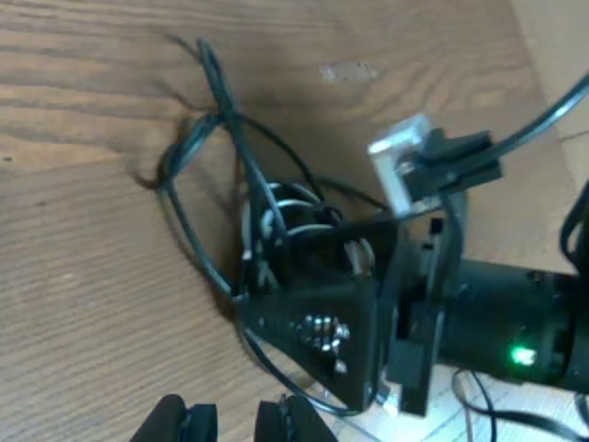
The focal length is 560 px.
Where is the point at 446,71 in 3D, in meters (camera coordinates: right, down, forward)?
(0.164, -0.164, 0.635)

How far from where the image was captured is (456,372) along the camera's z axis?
1.590 feet

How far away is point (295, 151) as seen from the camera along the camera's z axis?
0.40m

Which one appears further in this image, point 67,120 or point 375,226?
point 375,226

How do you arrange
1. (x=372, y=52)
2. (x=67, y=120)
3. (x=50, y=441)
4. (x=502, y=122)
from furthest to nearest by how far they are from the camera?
(x=502, y=122) → (x=372, y=52) → (x=67, y=120) → (x=50, y=441)

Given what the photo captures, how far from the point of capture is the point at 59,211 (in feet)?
0.84

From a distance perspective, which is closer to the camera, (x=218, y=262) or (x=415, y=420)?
(x=218, y=262)

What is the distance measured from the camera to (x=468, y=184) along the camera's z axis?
0.833ft

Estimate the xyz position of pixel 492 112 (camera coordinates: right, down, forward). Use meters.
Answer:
(0.236, -0.131, 0.701)

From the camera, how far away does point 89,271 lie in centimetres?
25.9

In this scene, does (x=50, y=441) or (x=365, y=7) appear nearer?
(x=50, y=441)

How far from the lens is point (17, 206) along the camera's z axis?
0.24 metres

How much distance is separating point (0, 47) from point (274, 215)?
168 mm

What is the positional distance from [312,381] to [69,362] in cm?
16.3

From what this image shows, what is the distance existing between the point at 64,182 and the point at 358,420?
0.811 ft

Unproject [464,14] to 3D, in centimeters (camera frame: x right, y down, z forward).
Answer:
(21.0, -25.7, 72.4)

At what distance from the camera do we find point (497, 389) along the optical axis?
530 mm

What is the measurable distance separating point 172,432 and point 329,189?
13.76 inches

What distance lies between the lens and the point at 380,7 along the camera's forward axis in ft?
1.84

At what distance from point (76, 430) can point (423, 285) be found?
0.17 m

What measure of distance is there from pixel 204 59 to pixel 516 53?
2.037 ft

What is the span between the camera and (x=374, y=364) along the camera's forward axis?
0.25 meters

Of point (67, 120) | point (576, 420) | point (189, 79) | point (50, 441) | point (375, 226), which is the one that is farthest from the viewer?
point (576, 420)
